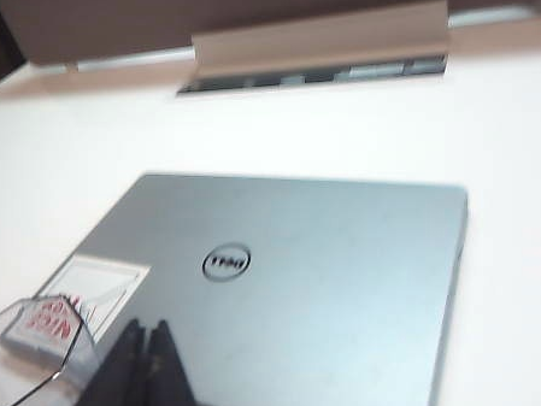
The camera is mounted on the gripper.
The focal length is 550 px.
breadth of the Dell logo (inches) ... 1.5
